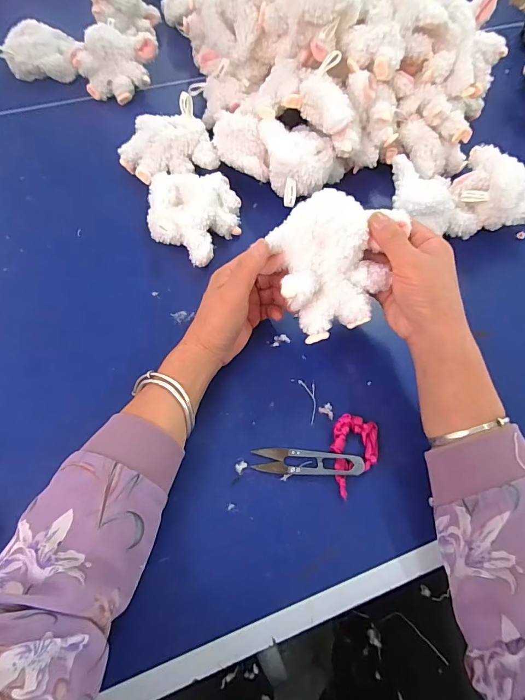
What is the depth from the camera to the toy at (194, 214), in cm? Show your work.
Opposite edges: (195, 174), (195, 266)
Real size across the line of sight ≈ 11.6 cm
Apparent size = 266 - 174 = 92 px
Focal length ≈ 380 px
Depth = focal length × real size / apparent size = 380 × 11.6 / 92 = 47.9 cm
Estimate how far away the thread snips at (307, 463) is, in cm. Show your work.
Opposite edges: (250, 466), (365, 466)
Real size across the line of sight ≈ 10.8 cm
Apparent size = 365 - 250 = 115 px
Depth = focal length × real size / apparent size = 380 × 10.8 / 115 = 35.7 cm
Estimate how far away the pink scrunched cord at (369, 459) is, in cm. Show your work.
Opposite edges: (345, 413), (345, 499)
Real size across the line of sight ≈ 8.2 cm
Apparent size = 499 - 413 = 86 px
Depth = focal length × real size / apparent size = 380 × 8.2 / 86 = 36.2 cm
